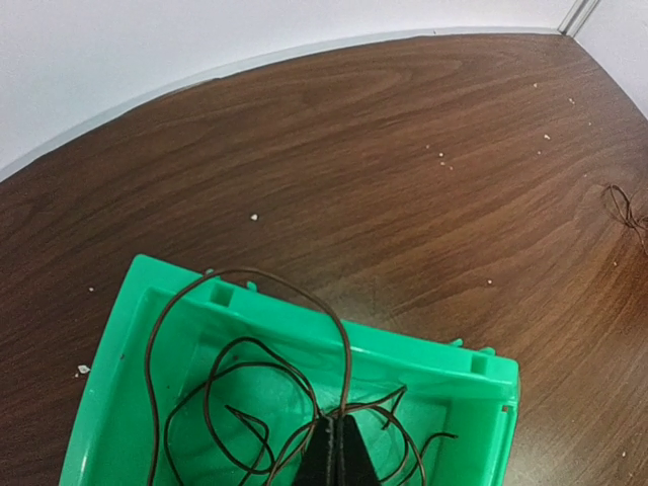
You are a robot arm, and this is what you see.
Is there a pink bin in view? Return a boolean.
False
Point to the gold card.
This image doesn't seem to have a gold card in it.
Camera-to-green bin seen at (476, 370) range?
10.5 cm.
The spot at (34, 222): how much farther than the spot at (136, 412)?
7.5 cm.
